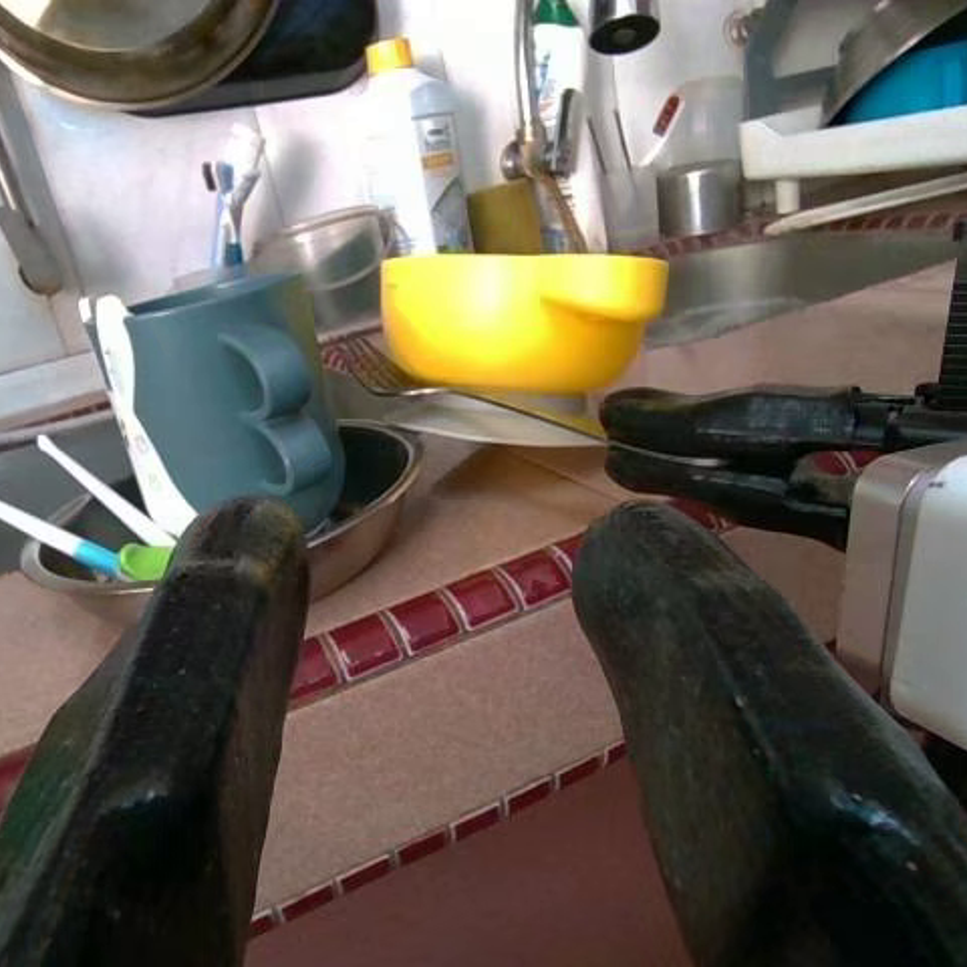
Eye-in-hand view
Could you tell me the width of the bowl at pixel <532, 323>?
A: 89 mm
B: 47 mm
B
Check the length of the bowl at pixel <532, 323>.
A: 157 mm
B: 102 mm
B
